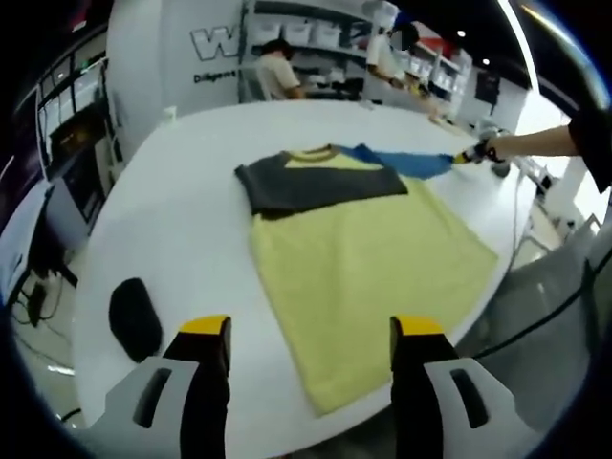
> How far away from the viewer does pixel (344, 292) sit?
21 cm
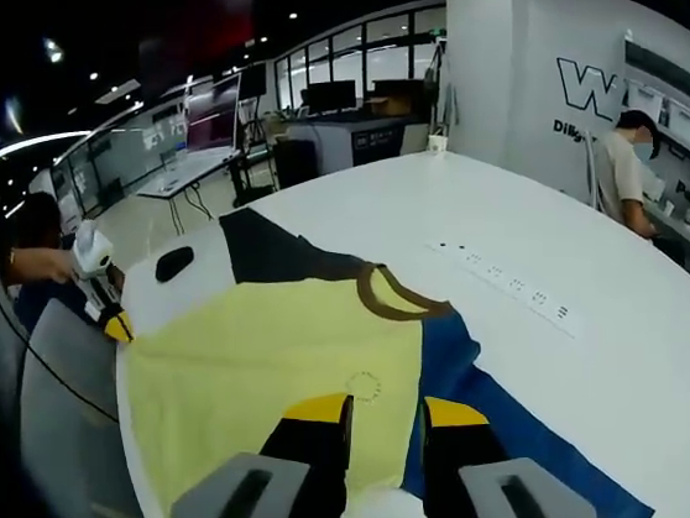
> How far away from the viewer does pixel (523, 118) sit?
171 cm
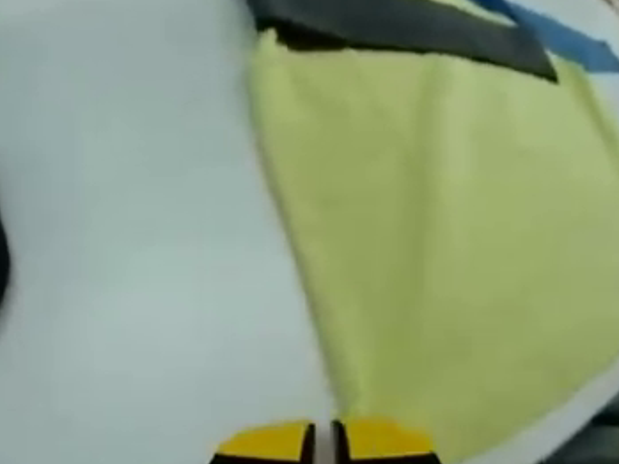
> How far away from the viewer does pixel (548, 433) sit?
14 cm
